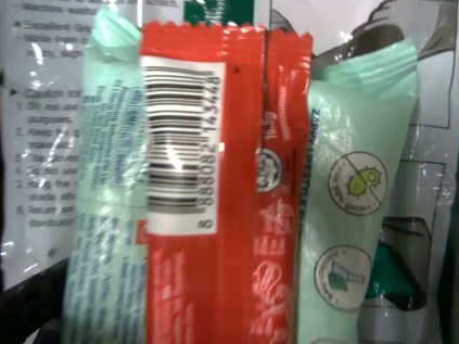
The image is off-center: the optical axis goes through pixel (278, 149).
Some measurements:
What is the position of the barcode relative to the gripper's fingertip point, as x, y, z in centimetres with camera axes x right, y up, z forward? -1.6, 4.6, -3.0
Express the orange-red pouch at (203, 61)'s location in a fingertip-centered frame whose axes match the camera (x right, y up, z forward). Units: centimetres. -1.3, 5.0, -3.0
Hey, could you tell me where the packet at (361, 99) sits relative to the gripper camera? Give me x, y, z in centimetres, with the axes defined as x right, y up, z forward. 1.8, 1.0, 7.3
